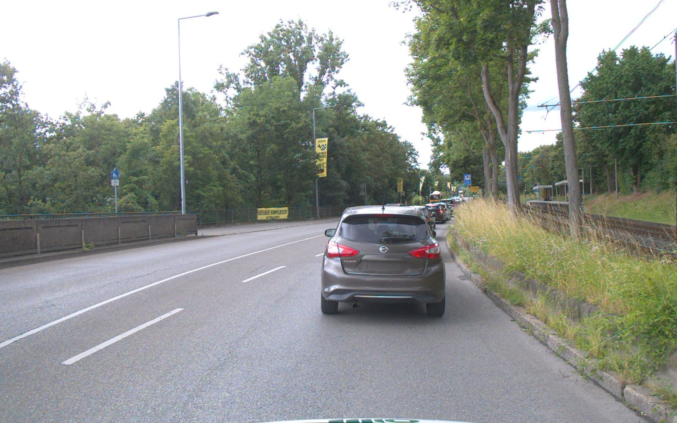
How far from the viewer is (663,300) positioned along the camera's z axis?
5.17 metres

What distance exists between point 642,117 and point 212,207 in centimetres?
3529

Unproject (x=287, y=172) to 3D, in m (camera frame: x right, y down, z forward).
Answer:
(-5.13, -3.11, 52.12)

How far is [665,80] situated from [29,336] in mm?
52055

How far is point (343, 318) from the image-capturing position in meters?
7.84

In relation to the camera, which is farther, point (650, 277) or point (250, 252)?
point (250, 252)

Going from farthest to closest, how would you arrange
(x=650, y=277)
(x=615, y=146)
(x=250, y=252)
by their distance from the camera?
(x=615, y=146) → (x=250, y=252) → (x=650, y=277)

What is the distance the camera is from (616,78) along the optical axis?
1931 inches

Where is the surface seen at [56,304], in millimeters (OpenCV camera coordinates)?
(-4396, 1398, 8710)

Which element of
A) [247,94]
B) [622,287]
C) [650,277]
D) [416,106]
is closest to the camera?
[622,287]

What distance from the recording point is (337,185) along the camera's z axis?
198ft

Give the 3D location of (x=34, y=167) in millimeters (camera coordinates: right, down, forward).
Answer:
(-18246, -2289, 33575)

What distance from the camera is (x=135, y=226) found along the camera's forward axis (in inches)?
814

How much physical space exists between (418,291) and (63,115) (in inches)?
1477

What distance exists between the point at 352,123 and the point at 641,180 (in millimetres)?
36253

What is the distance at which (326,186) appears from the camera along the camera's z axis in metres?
61.4

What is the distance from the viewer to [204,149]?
4014 centimetres

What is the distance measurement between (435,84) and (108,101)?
22192 millimetres

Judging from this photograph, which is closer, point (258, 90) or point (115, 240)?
point (115, 240)

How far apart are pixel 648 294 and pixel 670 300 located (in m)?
0.64

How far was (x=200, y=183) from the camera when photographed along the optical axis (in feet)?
128

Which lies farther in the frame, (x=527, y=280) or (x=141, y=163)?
(x=141, y=163)

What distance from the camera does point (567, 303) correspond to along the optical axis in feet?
24.2
